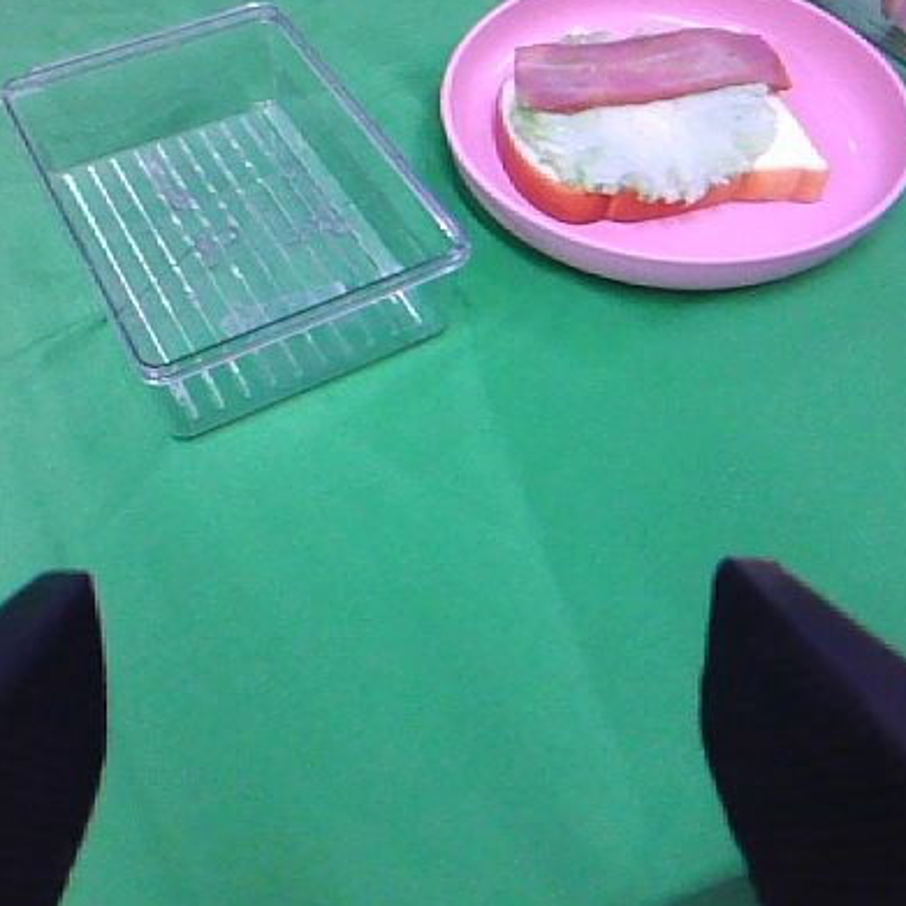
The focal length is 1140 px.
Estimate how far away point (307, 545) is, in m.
0.408
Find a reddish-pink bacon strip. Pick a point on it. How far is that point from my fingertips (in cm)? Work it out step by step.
Where the fingertips would meet: at (397, 646), depth: about 12.1 cm
Reddish-pink bacon strip: at (659, 66), depth: about 53.1 cm
Ahead = object depth - fingertip depth = 53.1 - 12.1 = 41.0 cm
Right of the fingertips: about 12.1 cm
Down from the fingertips: about -16.1 cm
Distance = sqrt(ahead^2 + right^2 + down^2) = sqrt(41.0^2 + 12.1^2 + (-16.1)^2) = 45.7 cm
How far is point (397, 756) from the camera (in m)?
0.359
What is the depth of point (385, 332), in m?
0.450
